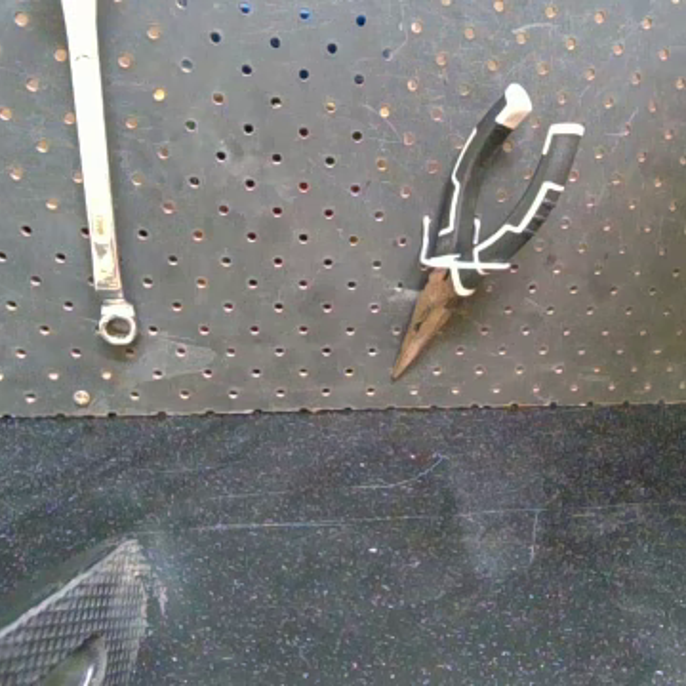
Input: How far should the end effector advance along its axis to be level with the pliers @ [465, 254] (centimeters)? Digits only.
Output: 23.9
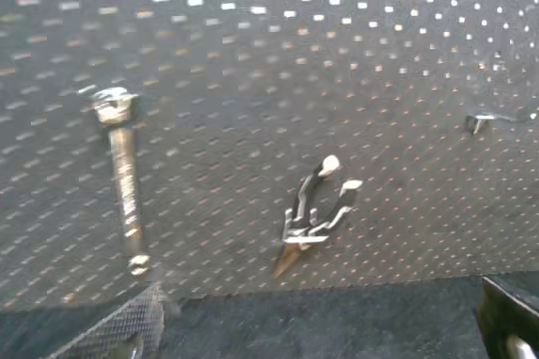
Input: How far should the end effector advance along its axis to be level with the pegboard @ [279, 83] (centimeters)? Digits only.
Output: 23.5
